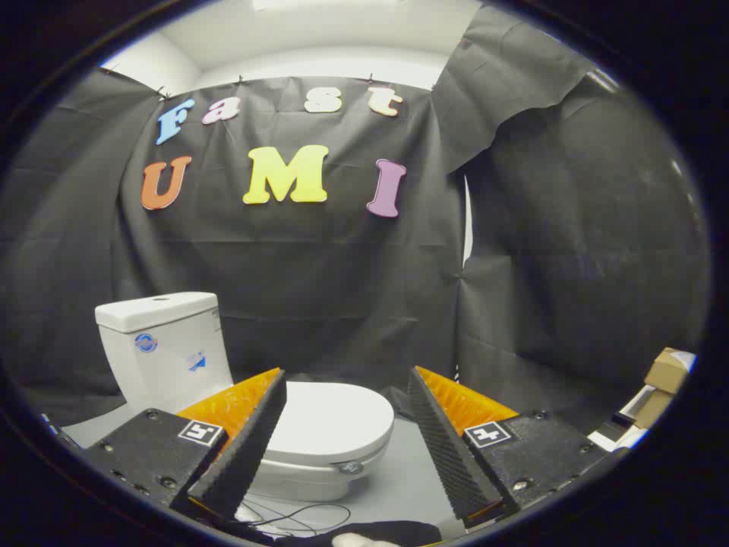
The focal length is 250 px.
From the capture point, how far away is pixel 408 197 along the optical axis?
1.24 meters

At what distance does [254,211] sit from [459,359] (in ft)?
4.28

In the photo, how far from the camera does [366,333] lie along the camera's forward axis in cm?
129.3

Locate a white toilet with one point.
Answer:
[326, 421]

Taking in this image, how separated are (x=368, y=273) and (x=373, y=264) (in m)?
0.05

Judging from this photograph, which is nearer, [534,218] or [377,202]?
[534,218]

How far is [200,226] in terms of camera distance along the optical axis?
3.352 ft

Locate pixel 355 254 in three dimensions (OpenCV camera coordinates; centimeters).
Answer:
(-4.3, -11.2, 122.9)

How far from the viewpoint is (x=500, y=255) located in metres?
0.90

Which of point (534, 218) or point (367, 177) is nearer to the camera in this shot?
point (534, 218)

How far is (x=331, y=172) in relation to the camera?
1.12 metres

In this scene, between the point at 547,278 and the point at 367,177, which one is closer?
the point at 547,278

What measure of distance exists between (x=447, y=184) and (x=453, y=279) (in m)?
0.57

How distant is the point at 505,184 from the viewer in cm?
81.1

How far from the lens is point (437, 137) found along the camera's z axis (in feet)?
3.89

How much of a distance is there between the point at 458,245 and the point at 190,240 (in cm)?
136.7

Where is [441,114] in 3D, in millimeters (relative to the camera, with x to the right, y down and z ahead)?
(487, -1117, 1128)

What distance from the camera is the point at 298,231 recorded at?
3.718ft
